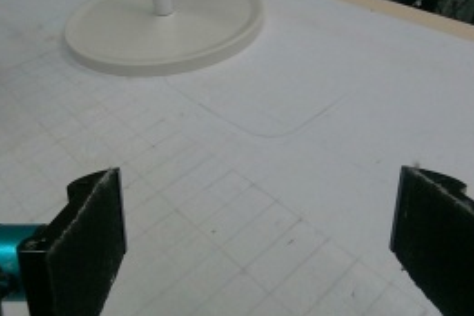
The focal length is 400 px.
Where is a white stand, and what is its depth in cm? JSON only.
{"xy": [137, 37], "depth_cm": 38.0}
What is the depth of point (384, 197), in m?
0.237
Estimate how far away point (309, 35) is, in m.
0.380
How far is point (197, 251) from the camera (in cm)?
22.1
